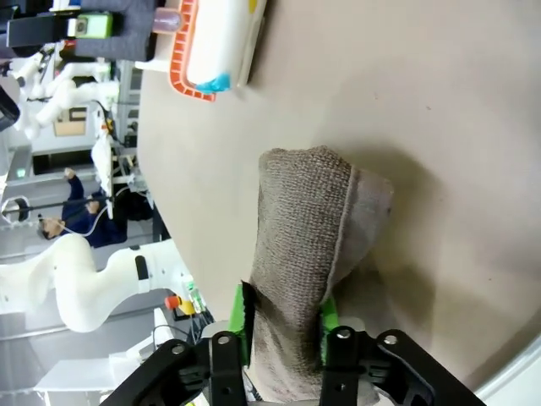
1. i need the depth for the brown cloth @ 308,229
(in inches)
5.2 inches.
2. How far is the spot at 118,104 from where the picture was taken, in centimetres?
167.7 centimetres.
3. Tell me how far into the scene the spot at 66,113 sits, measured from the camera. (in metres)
2.130 metres.
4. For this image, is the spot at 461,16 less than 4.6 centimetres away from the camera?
Nope.
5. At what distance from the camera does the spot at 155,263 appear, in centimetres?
66.4 centimetres.
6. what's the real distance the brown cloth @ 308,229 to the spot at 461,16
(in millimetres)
136 millimetres.
